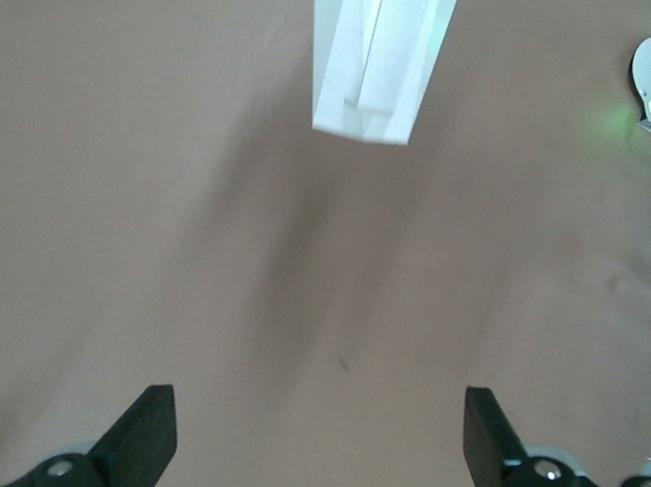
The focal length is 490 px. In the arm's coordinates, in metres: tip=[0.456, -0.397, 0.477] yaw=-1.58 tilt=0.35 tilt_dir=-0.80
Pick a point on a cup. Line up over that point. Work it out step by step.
Cup: pixel (385, 28)
Spot straight below the gripper: (250, 337)
Error right in the picture ≈ 0.062 m
Error up in the picture ≈ 0.211 m
Picture right, in the arm's axes = (cos(yaw), sin(yaw)) = (cos(-1.58), sin(-1.58)) = (-0.009, -1.000)
Picture up, in the arm's axes = (-sin(yaw), cos(yaw)) = (1.000, -0.009)
Move = error right · picture right + error up · picture up = 0.062 · (-0.009, -1.000) + 0.211 · (1.000, -0.009) = (0.210, -0.064) m
Goal = tip + move = (0.456, -0.397) + (0.210, -0.064) = (0.666, -0.461) m
Length of the move = √(0.210² + (-0.064)²) = 0.220 m
Lined up before moving (within 0.02 m)? 0.220 ≥ 0.02, so no
